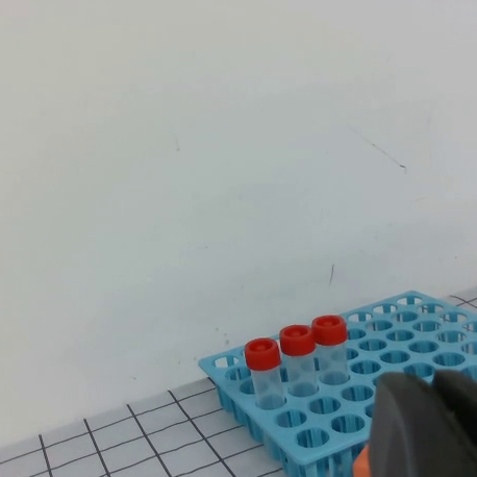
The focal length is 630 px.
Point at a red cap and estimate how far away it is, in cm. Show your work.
Position in the image: (260, 351)
Edge pixels: (245, 357), (278, 351)
Apparent size = √((278 − 245)² + (357 − 351)²) = 34 px
Real size ≈ 2.7 cm
Depth = focal length × real size ÷ apparent size = 630 × 2.7 ÷ 34 = 50.0 cm
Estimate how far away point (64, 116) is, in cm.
56.7
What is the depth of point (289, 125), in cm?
65.0
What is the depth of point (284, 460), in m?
0.505
